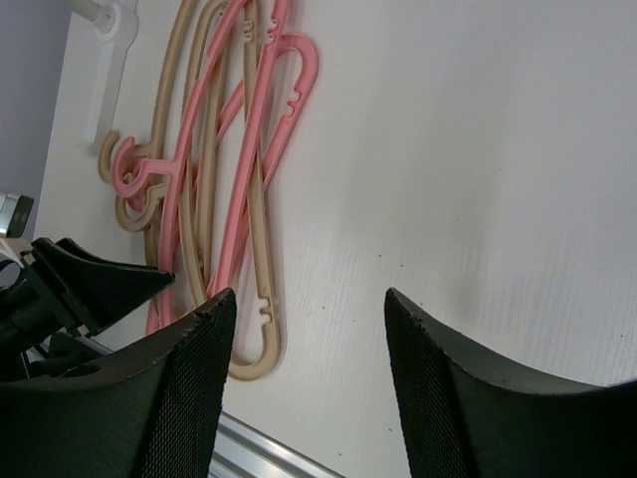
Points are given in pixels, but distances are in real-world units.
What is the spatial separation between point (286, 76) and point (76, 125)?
1.293 ft

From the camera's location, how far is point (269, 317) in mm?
366

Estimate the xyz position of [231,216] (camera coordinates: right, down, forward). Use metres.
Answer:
(-0.085, -0.025, 0.381)

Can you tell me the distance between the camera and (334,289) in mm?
343

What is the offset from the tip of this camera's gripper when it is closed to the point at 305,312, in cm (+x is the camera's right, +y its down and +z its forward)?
(-0.8, 4.4, 20.8)

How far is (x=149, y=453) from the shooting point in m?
0.07

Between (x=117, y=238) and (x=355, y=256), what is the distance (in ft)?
1.14

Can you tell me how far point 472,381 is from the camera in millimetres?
66

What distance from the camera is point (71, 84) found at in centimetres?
61.1

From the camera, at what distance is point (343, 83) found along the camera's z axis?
356 mm

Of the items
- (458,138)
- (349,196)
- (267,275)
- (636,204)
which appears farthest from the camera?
(267,275)

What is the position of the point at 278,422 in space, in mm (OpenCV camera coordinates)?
(-38, 168, 362)

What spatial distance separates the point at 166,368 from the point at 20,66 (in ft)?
2.63

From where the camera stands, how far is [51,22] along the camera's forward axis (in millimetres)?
667

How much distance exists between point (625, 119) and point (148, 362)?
0.30 metres

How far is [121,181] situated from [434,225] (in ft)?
1.25

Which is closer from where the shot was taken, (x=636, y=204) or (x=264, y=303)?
(x=636, y=204)

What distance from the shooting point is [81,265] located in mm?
363

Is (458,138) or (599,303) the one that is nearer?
(599,303)

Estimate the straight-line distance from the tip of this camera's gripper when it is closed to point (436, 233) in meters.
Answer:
0.18

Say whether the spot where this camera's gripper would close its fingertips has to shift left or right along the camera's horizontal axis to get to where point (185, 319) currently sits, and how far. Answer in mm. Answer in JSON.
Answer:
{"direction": "left", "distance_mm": 32}

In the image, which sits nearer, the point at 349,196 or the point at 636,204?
the point at 636,204

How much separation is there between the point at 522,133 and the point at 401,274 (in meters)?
0.14

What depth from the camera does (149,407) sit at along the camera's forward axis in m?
0.07

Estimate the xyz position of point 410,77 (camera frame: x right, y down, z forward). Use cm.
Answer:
(7.7, -13.8, 32.4)

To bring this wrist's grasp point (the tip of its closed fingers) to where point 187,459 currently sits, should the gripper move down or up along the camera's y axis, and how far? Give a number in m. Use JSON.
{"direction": "down", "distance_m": 0.031}

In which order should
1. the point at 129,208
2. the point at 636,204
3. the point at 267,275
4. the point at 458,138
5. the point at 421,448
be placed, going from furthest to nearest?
the point at 129,208, the point at 267,275, the point at 458,138, the point at 636,204, the point at 421,448
